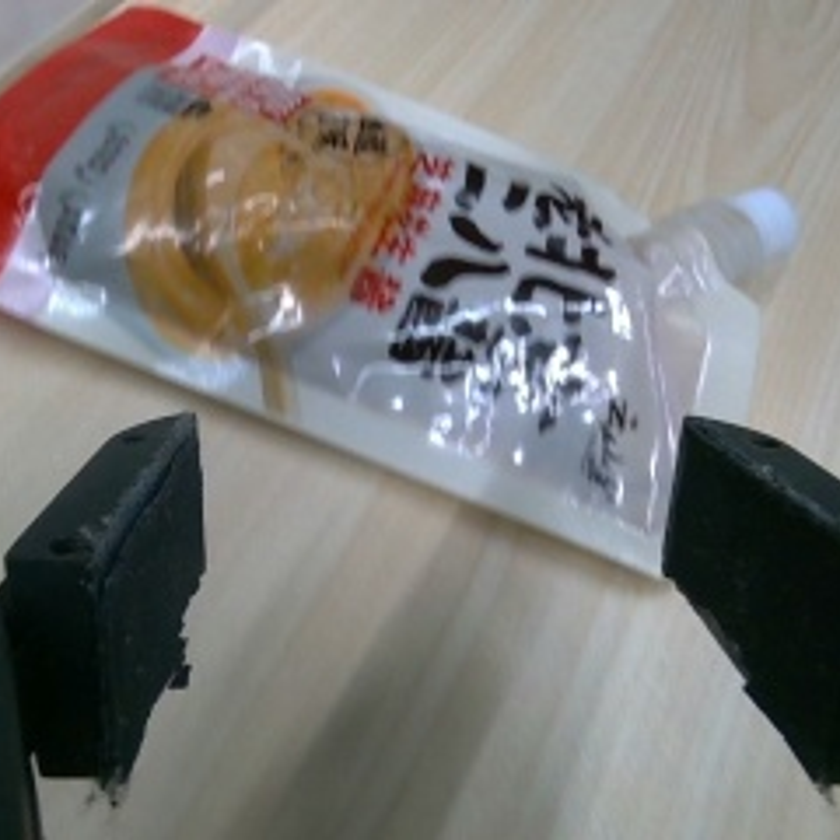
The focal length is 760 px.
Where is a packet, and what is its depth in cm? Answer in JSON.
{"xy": [253, 225], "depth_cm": 14.5}
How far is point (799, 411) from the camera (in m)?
0.167
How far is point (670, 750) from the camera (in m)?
0.131
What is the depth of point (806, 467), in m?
0.081
